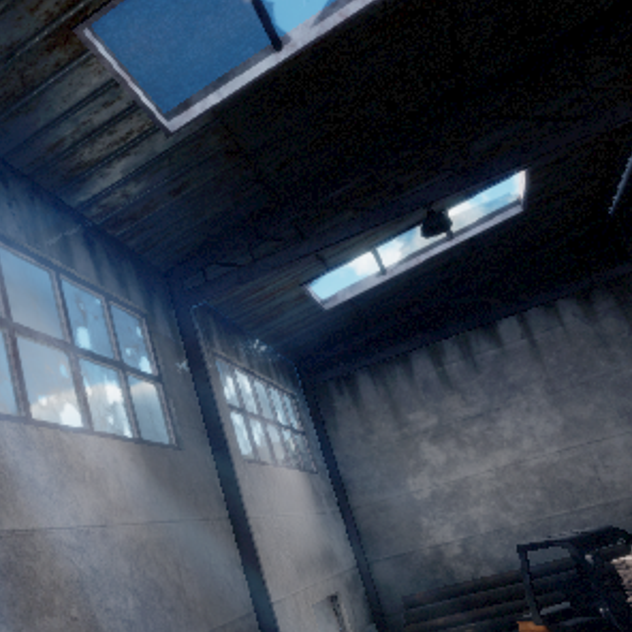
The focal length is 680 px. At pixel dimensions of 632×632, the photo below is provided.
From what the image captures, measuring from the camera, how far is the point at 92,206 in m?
8.59

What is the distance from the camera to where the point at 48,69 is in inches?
256

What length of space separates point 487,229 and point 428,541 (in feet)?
24.0

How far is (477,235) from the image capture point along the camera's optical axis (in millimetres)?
15475

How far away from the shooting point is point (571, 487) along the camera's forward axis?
16390 millimetres

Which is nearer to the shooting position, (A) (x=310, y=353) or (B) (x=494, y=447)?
(B) (x=494, y=447)

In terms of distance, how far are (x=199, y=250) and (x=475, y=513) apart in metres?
9.87

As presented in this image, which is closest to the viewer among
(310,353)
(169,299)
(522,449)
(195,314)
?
(169,299)

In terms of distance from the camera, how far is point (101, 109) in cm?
727

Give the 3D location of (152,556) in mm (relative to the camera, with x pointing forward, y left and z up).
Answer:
(6982, 1772, -2625)

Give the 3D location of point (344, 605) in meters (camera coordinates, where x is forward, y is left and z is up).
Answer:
(14.14, -0.58, -6.16)

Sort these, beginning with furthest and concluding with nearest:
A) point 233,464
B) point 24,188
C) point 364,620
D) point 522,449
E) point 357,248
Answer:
point 522,449, point 364,620, point 357,248, point 233,464, point 24,188

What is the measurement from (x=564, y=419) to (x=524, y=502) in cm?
212

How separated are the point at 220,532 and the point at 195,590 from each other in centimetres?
147

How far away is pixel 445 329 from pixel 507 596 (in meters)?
6.41

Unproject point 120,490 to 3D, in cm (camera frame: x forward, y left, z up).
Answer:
(686, 208, -186)

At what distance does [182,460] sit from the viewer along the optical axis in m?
8.76

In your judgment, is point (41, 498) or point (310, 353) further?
point (310, 353)

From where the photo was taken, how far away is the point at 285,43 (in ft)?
26.0

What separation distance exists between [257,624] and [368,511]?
8358 millimetres

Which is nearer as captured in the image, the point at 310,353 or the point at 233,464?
the point at 233,464

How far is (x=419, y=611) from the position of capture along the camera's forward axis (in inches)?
580

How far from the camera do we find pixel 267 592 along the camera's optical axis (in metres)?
9.27
